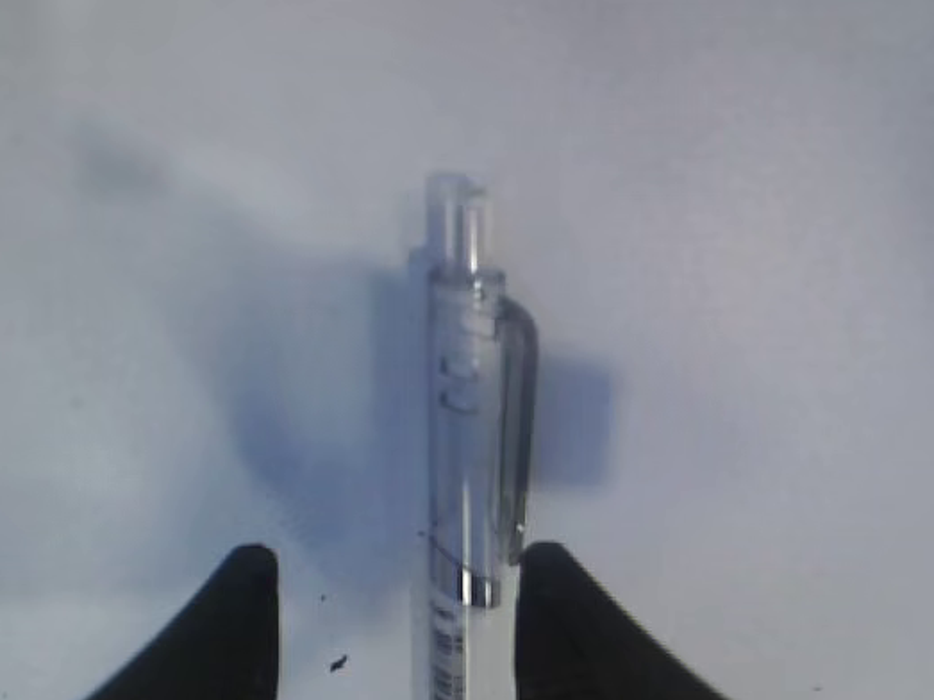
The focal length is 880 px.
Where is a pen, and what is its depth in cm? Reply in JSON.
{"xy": [481, 334], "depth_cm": 11.7}
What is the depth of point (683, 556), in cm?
13.8
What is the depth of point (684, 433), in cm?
13.1
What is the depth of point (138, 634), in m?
0.14
